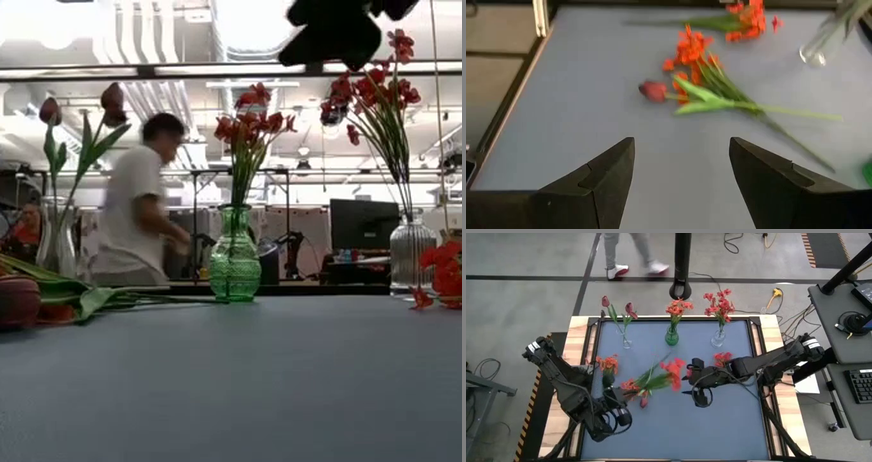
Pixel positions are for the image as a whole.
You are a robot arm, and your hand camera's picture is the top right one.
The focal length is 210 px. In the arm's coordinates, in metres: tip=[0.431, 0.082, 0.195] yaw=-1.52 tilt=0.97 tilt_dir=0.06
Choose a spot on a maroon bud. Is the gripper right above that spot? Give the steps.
Maroon bud: pixel (653, 90)
Going straight down, the gripper lands at: (678, 213)
Gap right in the picture ≈ -0.036 m
Gap up in the picture ≈ 0.177 m
Picture right, in the arm's axes = (cos(yaw), sin(yaw)) = (cos(-1.52), sin(-1.52)) = (0.051, -0.999)
Picture up, in the arm's axes = (-sin(yaw), cos(yaw)) = (0.999, 0.051)
Move = gap right × picture right + gap up × picture up = -0.036 × (0.051, -0.999) + 0.177 × (0.999, 0.051) = (0.175, 0.045) m
Goal = tip + move = (0.431, 0.082) + (0.175, 0.045) = (0.606, 0.127) m
Length of the move = √(0.175² + 0.045²) = 0.181 m
Lined up (within 0.02 m)? 0.181 ≥ 0.02, so no
